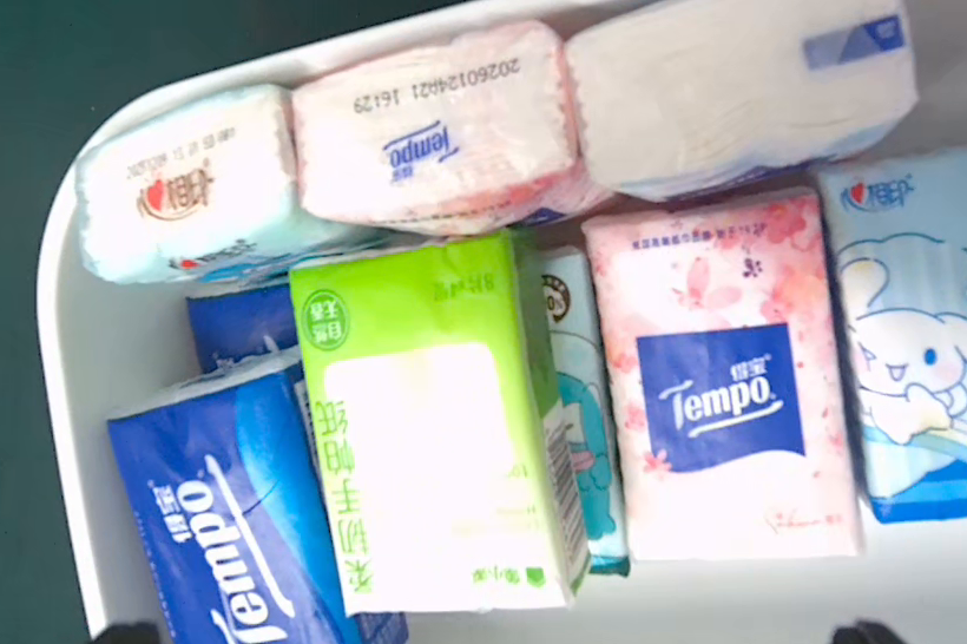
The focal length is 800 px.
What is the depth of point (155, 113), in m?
0.178
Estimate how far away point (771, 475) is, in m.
0.176
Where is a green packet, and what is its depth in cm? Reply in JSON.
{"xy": [455, 513], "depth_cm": 16.7}
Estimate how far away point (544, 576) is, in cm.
16.3
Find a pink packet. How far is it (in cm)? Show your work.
Location: (706, 277)
Edges: (614, 402), (839, 369)
Apparent size = sqrt((839 - 614)^2 + (402 - 369)^2) = 227 px
Physical size: about 4.9 cm
Depth = focal length * physical size / apparent size = 800 * 4.9 / 227 = 17.3 cm
